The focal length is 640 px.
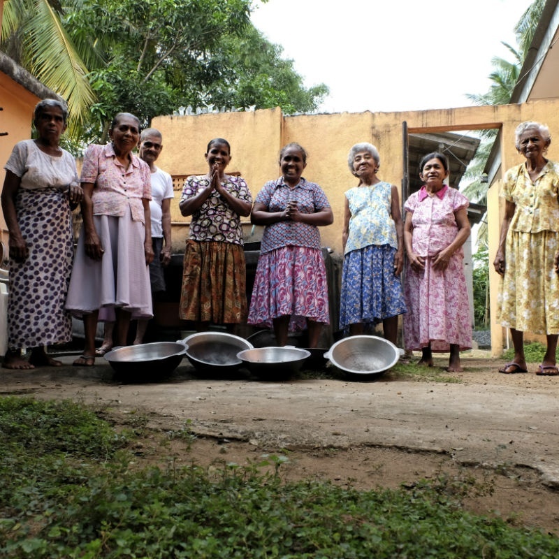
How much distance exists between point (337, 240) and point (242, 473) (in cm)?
562

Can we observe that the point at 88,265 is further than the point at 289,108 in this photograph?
No

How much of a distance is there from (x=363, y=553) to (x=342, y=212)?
20.6 feet

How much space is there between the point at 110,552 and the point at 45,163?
3542 millimetres

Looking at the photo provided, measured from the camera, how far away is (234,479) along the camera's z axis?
1.88 metres

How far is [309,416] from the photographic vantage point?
2.84 metres

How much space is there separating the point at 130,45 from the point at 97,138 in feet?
8.27

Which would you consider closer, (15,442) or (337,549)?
(337,549)

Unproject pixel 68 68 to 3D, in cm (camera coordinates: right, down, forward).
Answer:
(-395, -395, 1205)

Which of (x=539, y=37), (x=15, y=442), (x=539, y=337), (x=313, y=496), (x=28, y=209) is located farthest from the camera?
(x=539, y=37)

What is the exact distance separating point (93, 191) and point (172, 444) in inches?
109

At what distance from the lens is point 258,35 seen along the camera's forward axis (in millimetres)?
19641

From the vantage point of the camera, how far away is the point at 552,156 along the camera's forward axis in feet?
24.9

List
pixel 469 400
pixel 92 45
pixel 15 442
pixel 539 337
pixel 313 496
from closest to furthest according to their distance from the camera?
pixel 313 496, pixel 15 442, pixel 469 400, pixel 539 337, pixel 92 45

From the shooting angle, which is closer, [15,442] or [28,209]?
[15,442]

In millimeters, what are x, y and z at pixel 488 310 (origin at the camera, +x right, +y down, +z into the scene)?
(6023, 898, 18562)

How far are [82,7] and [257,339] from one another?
11.7 metres

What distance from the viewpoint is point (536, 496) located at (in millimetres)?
1988

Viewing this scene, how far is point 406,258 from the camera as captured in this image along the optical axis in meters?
5.79

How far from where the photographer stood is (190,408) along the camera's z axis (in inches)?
117

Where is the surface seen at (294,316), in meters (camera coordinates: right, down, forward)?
(0.12, 0.29, 5.15)

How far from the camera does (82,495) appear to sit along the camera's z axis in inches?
65.1

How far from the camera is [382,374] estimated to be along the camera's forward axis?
4.45m
